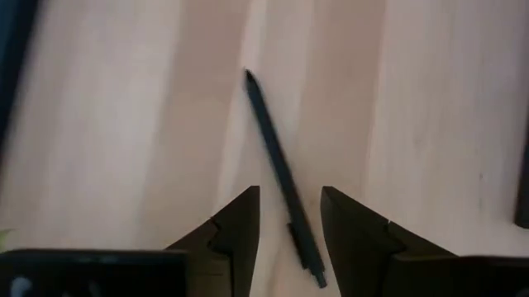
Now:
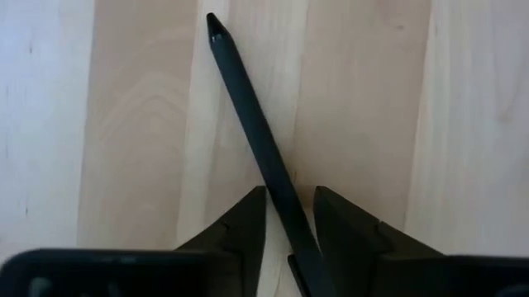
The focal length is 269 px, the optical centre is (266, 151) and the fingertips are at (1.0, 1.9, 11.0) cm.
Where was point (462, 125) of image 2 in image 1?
[394, 147]
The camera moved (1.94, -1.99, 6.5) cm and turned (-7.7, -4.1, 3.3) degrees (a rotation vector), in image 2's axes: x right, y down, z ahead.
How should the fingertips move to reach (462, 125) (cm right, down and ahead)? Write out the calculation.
Same point in image 1: (394, 147)
Lens distortion: small
Without the rotation = (394, 147) rotated by (7.7, 4.1, -3.3) degrees = (419, 101)
Disparity in x = 419 - 462 = -43 px
Pixels from centre = 419 - 266 = 153 px
Depth = (focal length × move right - pixels from centre × move ahead) / disparity = (269 × 1.94 - 153 × 6.5) / (-43) = (521.86 - 994.5) / (-43) = -472.64 / (-43) = 11.0 cm
Right of the camera = (x - centre x) × depth / focal length = (462 - 266) × 11.0 / 269 = 8.0 cm
Down from the camera = (y - centre y) × depth / focal length = (125 - 151) × 11.0 / 269 = -1.1 cm
Offset = (right, down, depth) - fingertips = (8.0, -1.1, 11.0) - (1.0, 1.9, 11.0) = (7.0, -3.0, 0.0) cm
Between the fingers? no
